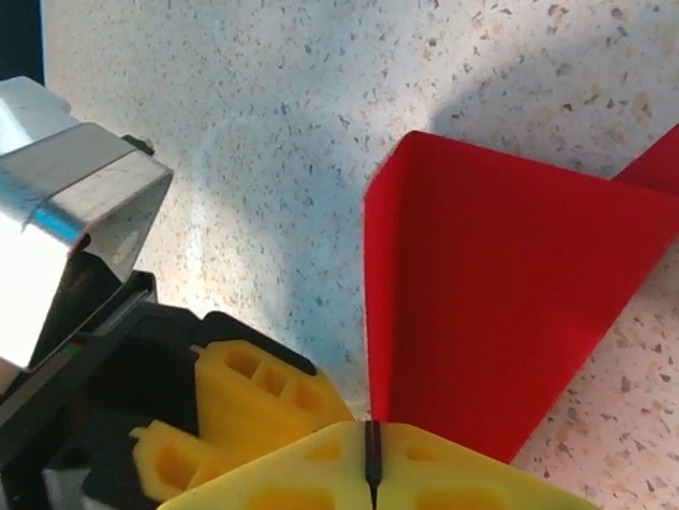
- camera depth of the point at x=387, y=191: 15.8 centimetres
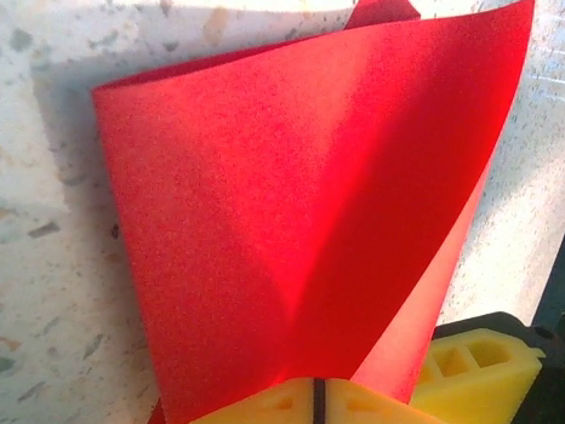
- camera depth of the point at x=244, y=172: 7.3 centimetres
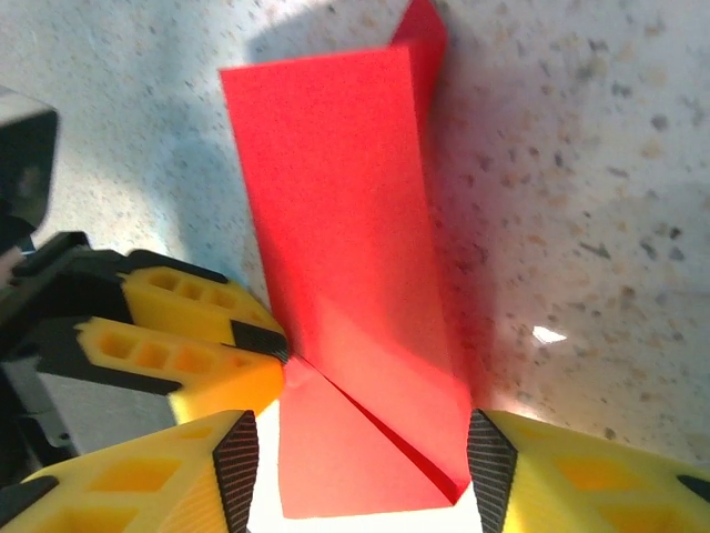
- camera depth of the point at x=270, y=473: 21.7 centimetres
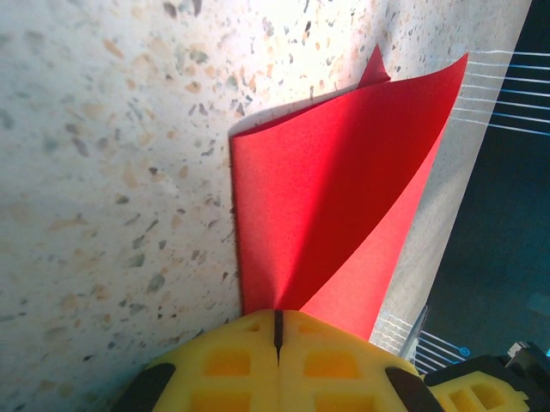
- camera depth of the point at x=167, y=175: 5.4 centimetres
